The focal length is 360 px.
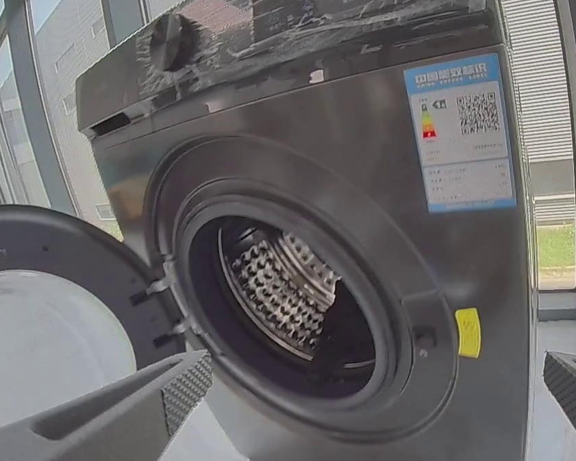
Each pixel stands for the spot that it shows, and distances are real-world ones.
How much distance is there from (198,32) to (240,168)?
0.462 feet

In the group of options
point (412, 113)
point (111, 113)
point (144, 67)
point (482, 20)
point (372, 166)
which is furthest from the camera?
point (111, 113)

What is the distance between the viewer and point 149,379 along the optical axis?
89 mm

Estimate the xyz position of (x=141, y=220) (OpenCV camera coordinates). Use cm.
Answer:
(-21.8, -1.1, 52.7)

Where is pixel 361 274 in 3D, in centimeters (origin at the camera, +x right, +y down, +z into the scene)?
(6.9, 4.3, 33.7)

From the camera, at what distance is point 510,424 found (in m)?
0.310

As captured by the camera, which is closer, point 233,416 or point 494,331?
point 494,331

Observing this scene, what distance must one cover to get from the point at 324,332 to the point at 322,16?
51.1 cm

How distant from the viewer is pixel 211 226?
1.570 feet

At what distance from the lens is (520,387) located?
28.4 centimetres

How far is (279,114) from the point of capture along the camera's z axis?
0.299 metres

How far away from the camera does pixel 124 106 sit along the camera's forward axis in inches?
16.48

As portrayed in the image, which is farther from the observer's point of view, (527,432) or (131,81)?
(131,81)

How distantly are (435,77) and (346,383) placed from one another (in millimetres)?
424

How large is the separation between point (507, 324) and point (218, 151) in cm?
32.3

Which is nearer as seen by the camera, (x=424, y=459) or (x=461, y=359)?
(x=461, y=359)

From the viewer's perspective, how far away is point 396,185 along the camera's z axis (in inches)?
10.48

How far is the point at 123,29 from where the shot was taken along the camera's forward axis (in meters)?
1.241

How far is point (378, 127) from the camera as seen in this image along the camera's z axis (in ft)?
0.829

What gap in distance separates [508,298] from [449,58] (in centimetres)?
19.5

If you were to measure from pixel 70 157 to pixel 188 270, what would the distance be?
218.9 centimetres

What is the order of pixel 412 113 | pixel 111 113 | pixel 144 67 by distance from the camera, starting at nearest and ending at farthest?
pixel 412 113
pixel 144 67
pixel 111 113

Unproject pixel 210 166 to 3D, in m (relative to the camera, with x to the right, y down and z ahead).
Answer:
(-0.086, -0.068, 0.391)
